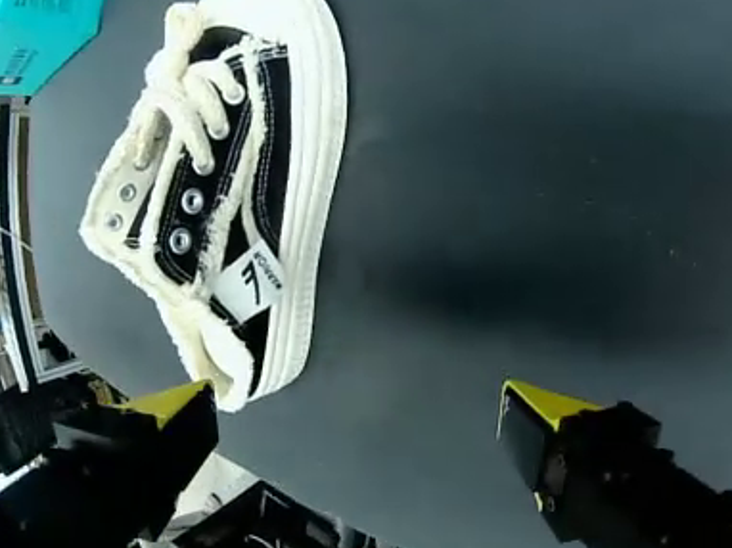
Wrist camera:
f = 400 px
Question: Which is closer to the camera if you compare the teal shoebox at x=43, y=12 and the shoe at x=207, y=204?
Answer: the shoe

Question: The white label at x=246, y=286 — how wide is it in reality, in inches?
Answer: 1.4 in

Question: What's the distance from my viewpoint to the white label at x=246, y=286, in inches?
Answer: 7.6 in

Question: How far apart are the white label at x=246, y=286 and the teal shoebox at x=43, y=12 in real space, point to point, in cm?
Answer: 42.2 cm

